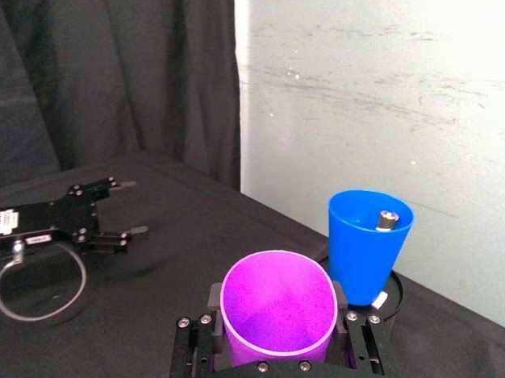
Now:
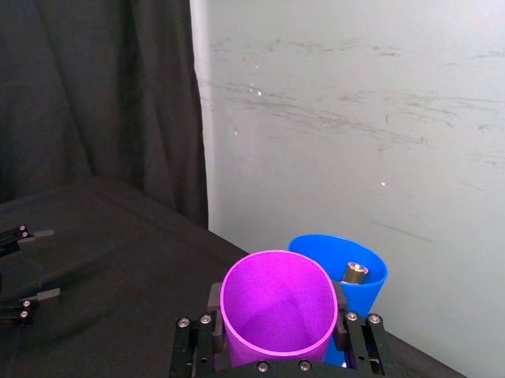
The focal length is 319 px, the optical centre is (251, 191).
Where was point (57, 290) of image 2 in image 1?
[145, 227]
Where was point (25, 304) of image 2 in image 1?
[122, 235]
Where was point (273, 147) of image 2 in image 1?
[308, 128]
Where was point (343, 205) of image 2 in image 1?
[373, 183]
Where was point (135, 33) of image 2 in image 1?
[184, 18]
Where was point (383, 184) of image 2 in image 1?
[413, 163]
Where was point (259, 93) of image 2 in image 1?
[297, 77]
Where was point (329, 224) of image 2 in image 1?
hidden
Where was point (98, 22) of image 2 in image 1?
[153, 8]
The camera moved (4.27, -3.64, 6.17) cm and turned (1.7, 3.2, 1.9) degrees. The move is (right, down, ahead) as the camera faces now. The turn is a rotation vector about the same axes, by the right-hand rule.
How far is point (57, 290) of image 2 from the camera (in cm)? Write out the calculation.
Same point in image 1: (145, 227)
Lens distortion: small
Corrected for the turn = (145, 227) rotated by (-1.7, -3.2, -1.9) degrees = (126, 241)
Disparity in x = 126 - 57 = 69 px
Pixels from centre = 126 - 251 = -125 px
Depth = (focal length · move right - pixels from centre · move ahead) / disparity = (319 · 4.27 - (-125) · 6.17) / 69 = (1362.13 - (-771.25)) / 69 = 2133.38 / 69 = 30.9 cm
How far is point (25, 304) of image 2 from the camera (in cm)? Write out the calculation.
Same point in image 1: (122, 235)
Lens distortion: small
Corrected for the turn = (122, 235) rotated by (-1.7, -3.2, -1.9) degrees = (102, 251)
Disparity in x = 102 - 25 = 77 px
Pixels from centre = 102 - 251 = -149 px
Depth = (focal length · move right - pixels from centre · move ahead) / disparity = (319 · 4.27 - (-149) · 6.17) / 77 = (1362.13 - (-919.33)) / 77 = 2281.46 / 77 = 29.6 cm
